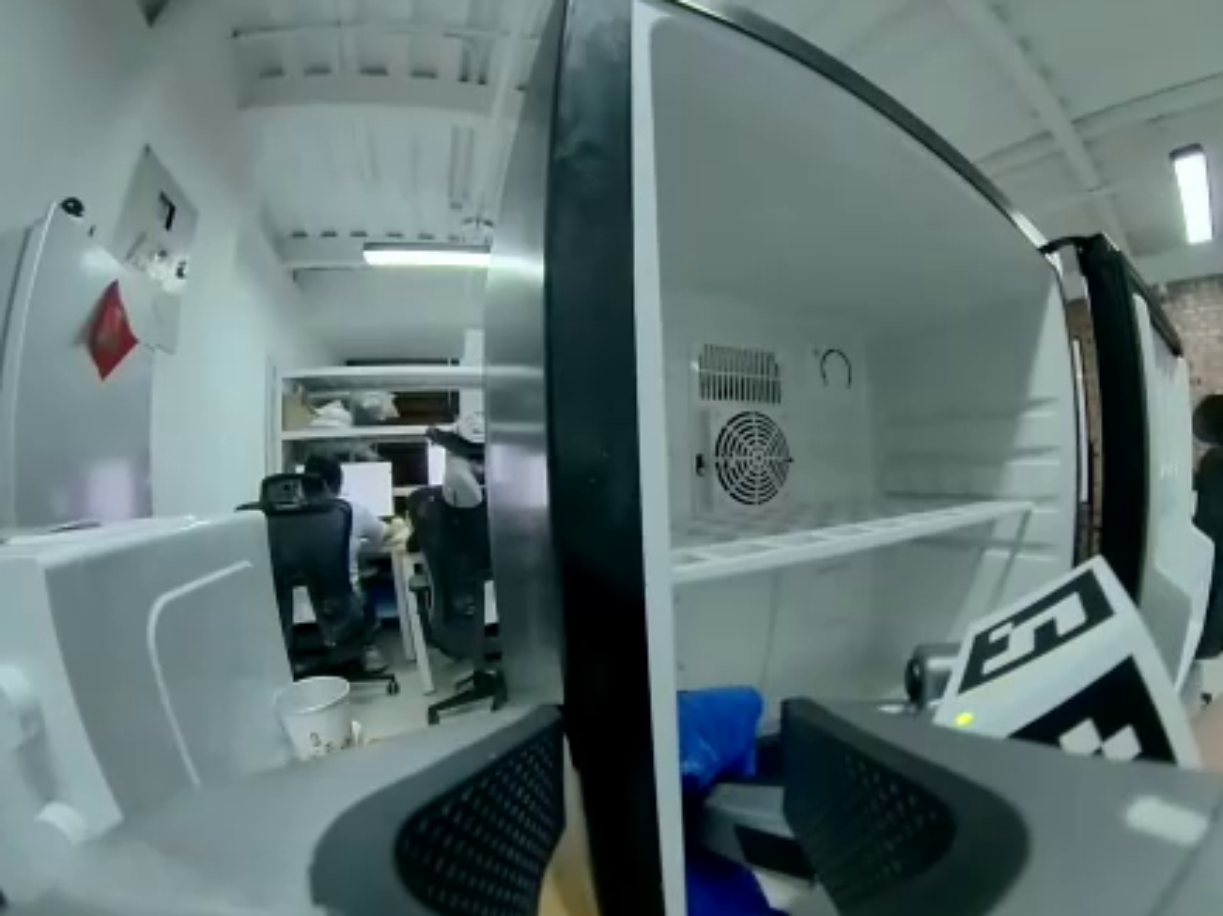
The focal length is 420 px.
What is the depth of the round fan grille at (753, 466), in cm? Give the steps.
True size ≈ 7.8 cm
Opposite edges: (753, 412), (753, 503)
Size in the image = 503 - 412 = 91 px
Depth = focal length × true size / size in the image = 420 × 7.8 / 91 = 36.0 cm
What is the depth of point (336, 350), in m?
2.879
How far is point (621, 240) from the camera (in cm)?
9.3
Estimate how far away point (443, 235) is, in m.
2.647
